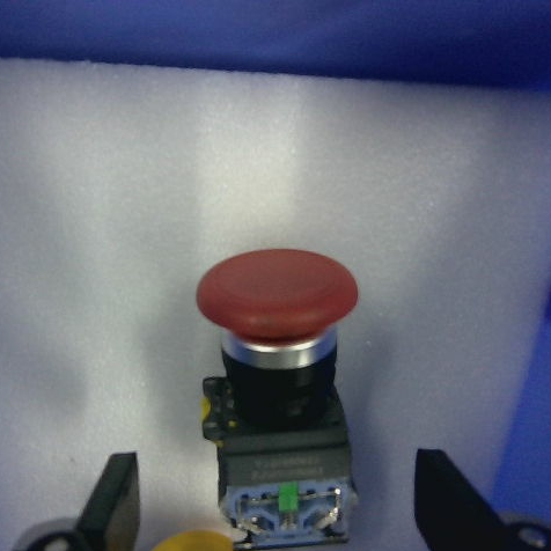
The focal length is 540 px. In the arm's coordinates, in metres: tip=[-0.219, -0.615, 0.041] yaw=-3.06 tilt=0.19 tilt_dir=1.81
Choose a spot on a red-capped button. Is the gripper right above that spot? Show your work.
Red-capped button: at (277, 347)
Going straight down, the gripper lands at: (274, 471)
Offset right in the image ≈ -0.002 m
Offset up in the image ≈ 0.049 m
Image right, in the arm's axes = (cos(yaw), sin(yaw)) = (cos(-3.06), sin(-3.06)) = (-0.997, -0.082)
Image up, in the arm's axes = (-sin(yaw), cos(yaw)) = (0.082, -0.997)
Move = offset right × image right + offset up × image up = -0.002 × (-0.997, -0.082) + 0.049 × (0.082, -0.997) = (0.006, -0.049) m
Goal = tip + move = (-0.219, -0.615) + (0.006, -0.049) = (-0.213, -0.664) m
Distance to move = √(0.006² + (-0.049)²) = 0.049 m
Lined up (within 0.02 m)? 0.049 ≥ 0.02, so no
